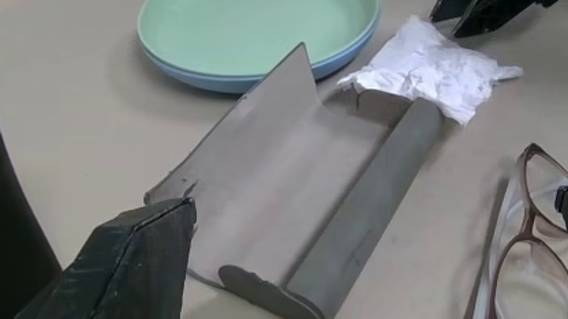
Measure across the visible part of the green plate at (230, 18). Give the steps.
Real span ≈ 18.5 cm
Endpoints: (138, 25), (377, 7)
Span in pixels = √((377 − 138)² + (25 − 7)²) = 240 px
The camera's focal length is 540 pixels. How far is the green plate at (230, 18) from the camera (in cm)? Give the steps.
Depth = focal length × real span / span in pixels = 540 × 18.5 / 240 = 41.6 cm
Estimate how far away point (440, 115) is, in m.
0.32
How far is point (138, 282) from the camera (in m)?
0.07
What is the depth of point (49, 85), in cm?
40.0
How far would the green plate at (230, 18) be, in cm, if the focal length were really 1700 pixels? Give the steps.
Depth = focal length × real span / span in pixels = 1700 × 18.5 / 240 = 131.0 cm
